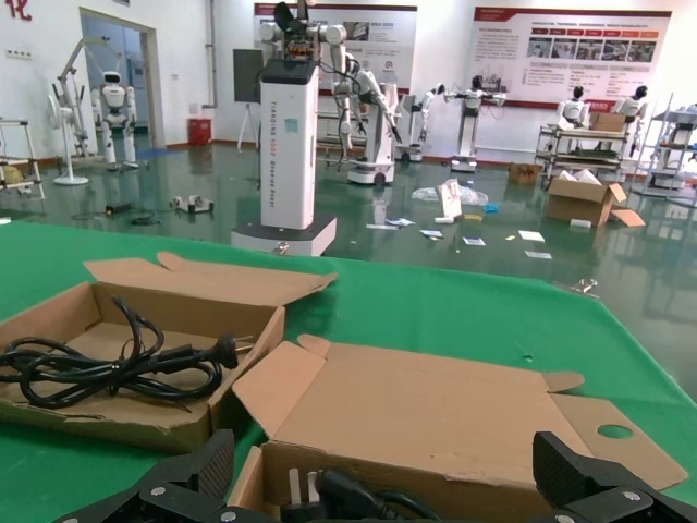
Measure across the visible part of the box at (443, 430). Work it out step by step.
Actual size ≈ 30.3 cm
Edges: (257, 420), (653, 442)
Apparent size = √((653 - 257)² + (442 - 420)²) = 397 px
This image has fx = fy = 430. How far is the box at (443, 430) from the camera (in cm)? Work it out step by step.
Distance = focal length · actual size / apparent size = 430 · 30.3 / 397 = 32.8 cm
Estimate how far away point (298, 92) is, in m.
2.344
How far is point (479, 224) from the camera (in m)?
4.064
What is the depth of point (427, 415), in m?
0.354
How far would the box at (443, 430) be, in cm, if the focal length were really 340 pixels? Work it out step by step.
Distance = focal length · actual size / apparent size = 340 · 30.3 / 397 = 25.9 cm
